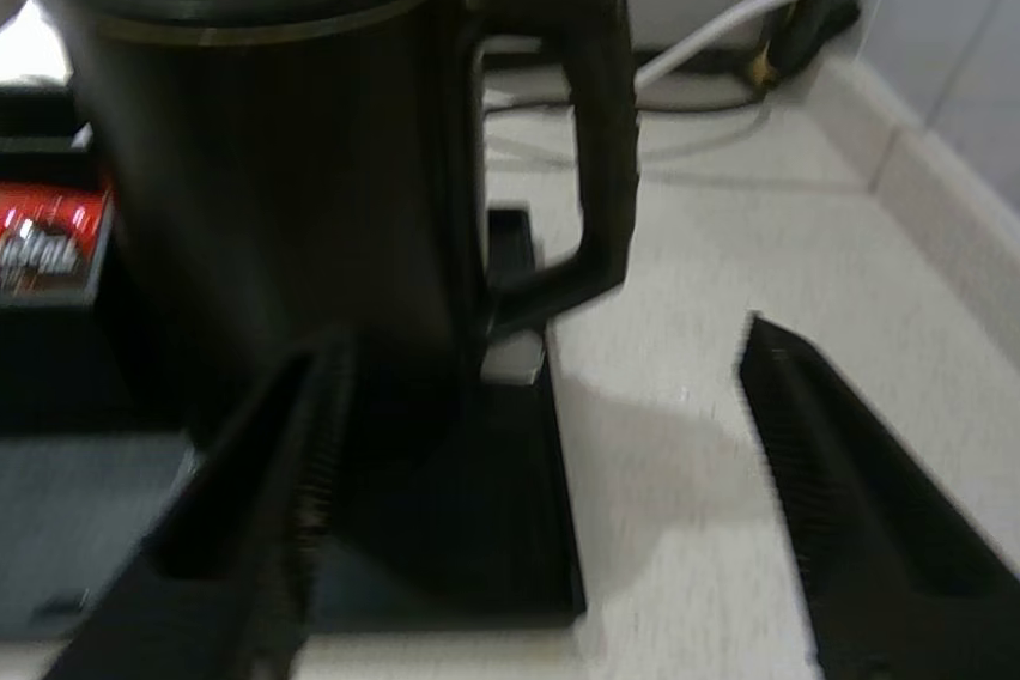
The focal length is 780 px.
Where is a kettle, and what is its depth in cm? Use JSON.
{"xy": [279, 92], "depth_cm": 19.7}
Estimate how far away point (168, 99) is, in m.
0.20
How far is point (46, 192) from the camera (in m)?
0.34
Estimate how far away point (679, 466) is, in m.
0.33
